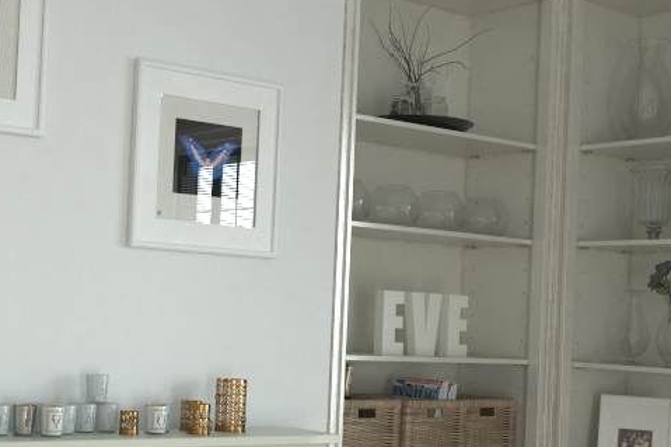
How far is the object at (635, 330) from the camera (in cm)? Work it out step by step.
Endpoints: (632, 289), (632, 362)
Physical span ~ 24.7 cm
Apparent span = 362 - 289 = 73 px
Focal length ~ 1240 px
Distance from the camera = focal length * physical span / apparent span = 1240 * 24.7 / 73 = 419.6 cm
